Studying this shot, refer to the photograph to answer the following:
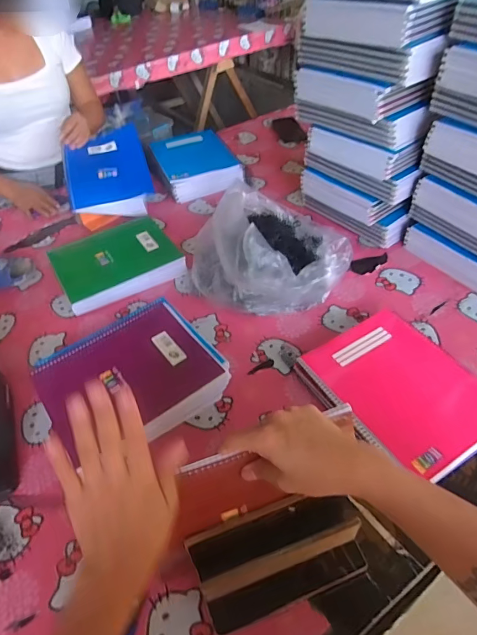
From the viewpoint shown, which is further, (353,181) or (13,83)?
(13,83)

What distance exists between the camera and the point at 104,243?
3.128 feet

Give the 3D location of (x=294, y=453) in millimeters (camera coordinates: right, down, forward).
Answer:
(51, 123, 394)

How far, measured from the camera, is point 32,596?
1.776 ft

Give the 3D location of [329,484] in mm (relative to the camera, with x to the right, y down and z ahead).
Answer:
(80, 148, 387)

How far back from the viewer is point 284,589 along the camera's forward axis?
20.65 inches

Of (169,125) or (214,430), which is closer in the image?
(214,430)

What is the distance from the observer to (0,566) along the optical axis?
56.4cm

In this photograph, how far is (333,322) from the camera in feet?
2.743

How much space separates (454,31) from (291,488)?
0.753 metres

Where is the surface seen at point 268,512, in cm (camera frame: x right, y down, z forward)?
(3.3, 21.6, 48.4)

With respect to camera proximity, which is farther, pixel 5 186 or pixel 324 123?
pixel 5 186

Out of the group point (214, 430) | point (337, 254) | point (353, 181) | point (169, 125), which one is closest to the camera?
point (214, 430)

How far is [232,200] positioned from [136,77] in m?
1.742

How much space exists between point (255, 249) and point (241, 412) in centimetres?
28.4

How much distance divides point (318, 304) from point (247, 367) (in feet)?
0.677

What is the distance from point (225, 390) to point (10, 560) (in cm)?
38.2

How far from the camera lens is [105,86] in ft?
6.787

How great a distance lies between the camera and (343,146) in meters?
0.888

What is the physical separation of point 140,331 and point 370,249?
579 mm

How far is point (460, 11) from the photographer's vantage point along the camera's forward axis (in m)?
0.674

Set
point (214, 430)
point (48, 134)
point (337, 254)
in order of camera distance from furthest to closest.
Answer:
point (48, 134) > point (337, 254) > point (214, 430)

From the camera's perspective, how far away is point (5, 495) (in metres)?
0.621
